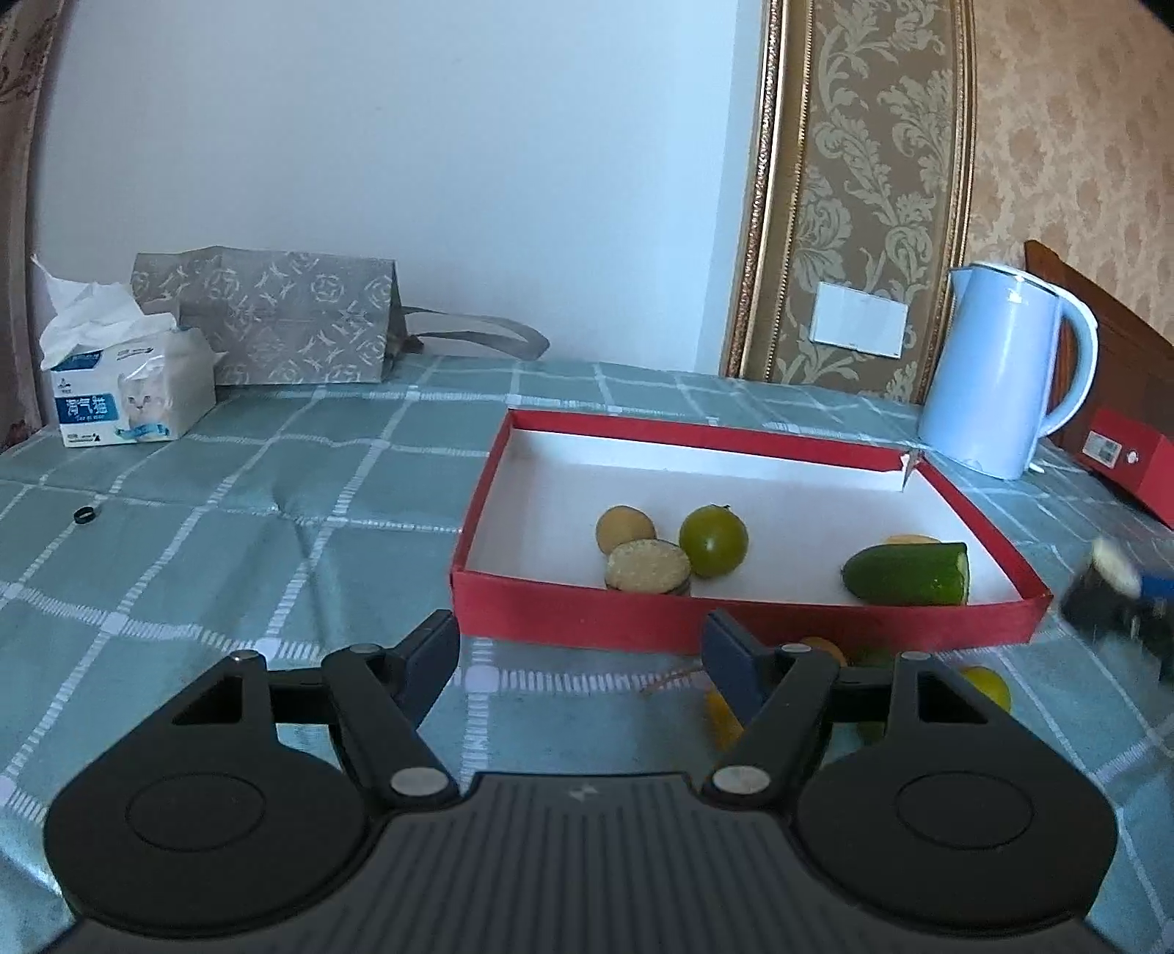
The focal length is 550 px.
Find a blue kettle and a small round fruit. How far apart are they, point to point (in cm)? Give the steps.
Blue kettle: at (984, 415), depth ≈ 48.7 cm
Small round fruit: at (715, 541), depth ≈ 25.9 cm
Offset in the image plane ≈ 39.6 cm
Depth offset = 48.7 − 25.9 = 22.8 cm
Straight-line distance = √(offset in the image plane² + depth offset²) = √(39.6² + 22.8²) = 45.7 cm
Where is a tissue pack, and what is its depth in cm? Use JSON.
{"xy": [144, 389], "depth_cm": 31.5}
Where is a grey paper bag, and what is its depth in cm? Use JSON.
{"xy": [287, 316], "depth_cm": 44.5}
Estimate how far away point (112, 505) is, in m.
0.25
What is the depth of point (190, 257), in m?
0.40
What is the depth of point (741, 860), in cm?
4.7
